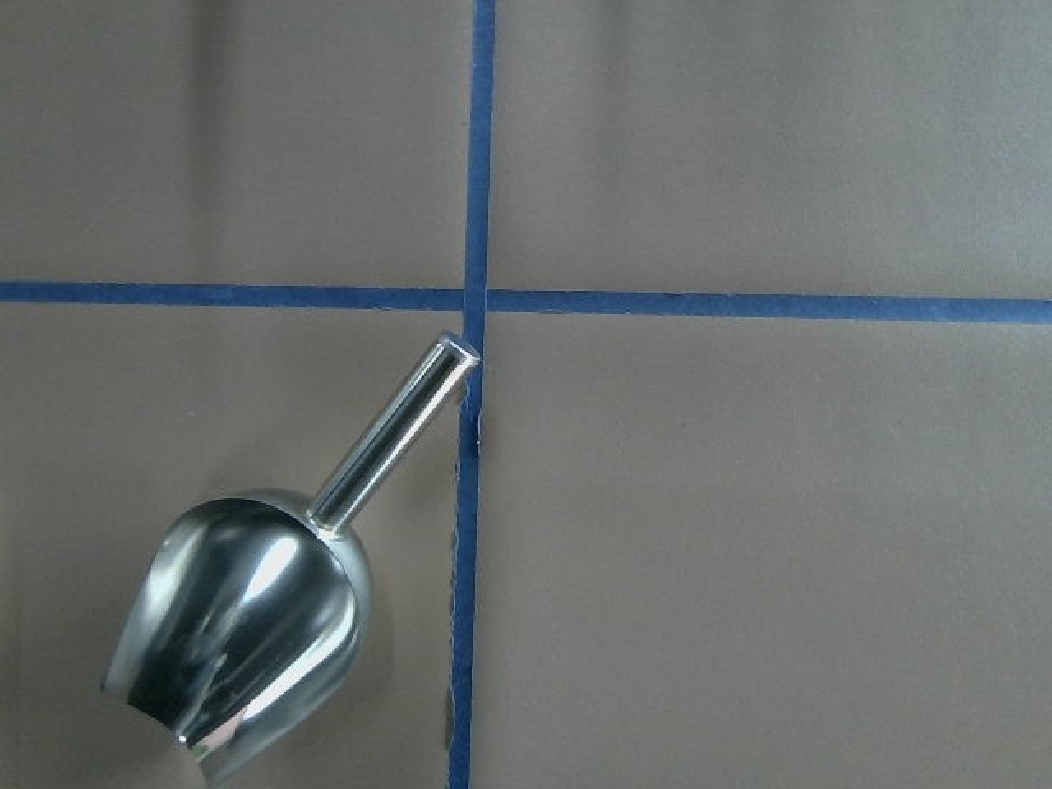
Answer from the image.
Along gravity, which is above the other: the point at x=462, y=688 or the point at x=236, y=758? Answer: the point at x=236, y=758
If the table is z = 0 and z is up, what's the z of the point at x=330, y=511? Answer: approx. 4.8 cm
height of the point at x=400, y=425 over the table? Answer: approx. 5.3 cm
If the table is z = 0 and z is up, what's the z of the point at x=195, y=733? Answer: approx. 2.8 cm
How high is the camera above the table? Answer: approx. 34.5 cm
